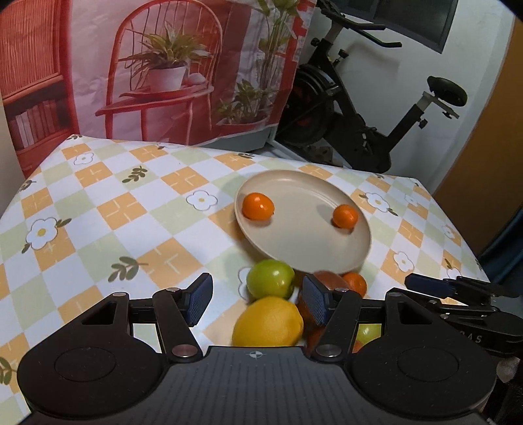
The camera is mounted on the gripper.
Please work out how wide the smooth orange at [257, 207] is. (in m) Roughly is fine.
around 0.04 metres

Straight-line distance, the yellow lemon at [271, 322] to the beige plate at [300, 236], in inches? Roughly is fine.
around 6 inches

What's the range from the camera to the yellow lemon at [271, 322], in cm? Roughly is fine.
around 18 centimetres

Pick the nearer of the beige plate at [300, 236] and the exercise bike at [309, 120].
the beige plate

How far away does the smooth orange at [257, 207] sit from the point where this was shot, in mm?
around 305 millimetres

